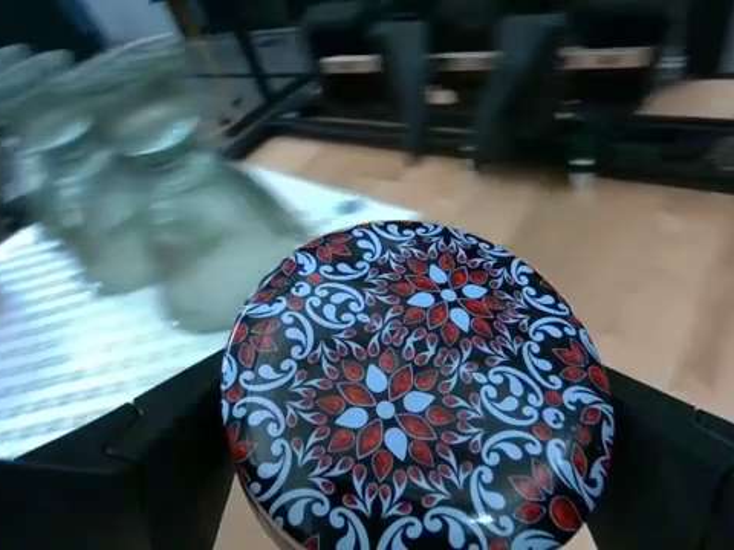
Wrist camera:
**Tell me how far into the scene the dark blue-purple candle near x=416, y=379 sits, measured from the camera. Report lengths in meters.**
Estimated at 0.073 meters.

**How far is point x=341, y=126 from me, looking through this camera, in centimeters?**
It's about 61.9 centimeters away.

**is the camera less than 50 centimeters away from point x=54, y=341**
yes

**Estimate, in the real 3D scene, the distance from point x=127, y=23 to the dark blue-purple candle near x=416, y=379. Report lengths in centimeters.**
Approximately 525.4 centimeters.

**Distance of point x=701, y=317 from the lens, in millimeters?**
Point x=701, y=317 sits about 317 millimeters away.

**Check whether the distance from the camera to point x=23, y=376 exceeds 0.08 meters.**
yes

